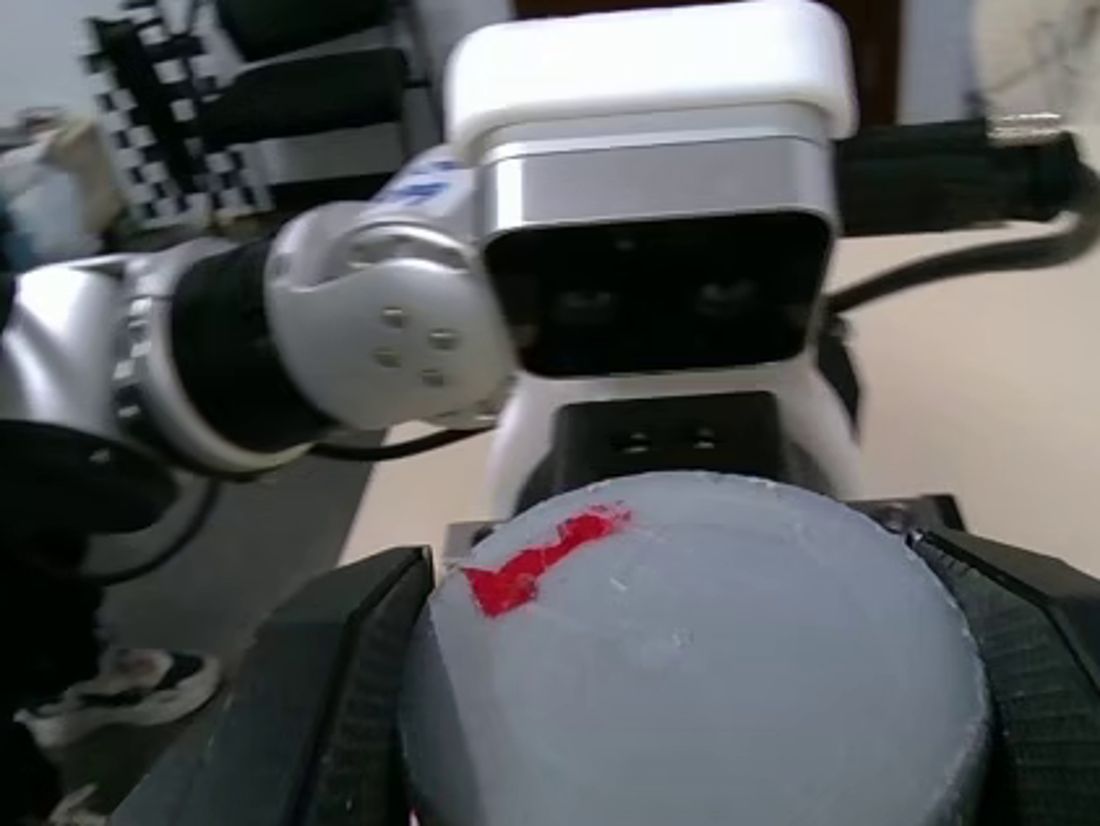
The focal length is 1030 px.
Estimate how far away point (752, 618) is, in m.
0.082
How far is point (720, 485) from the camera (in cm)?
9.6
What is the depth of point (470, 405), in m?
0.263
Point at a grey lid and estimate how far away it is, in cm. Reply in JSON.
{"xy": [694, 730], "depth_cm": 7.6}
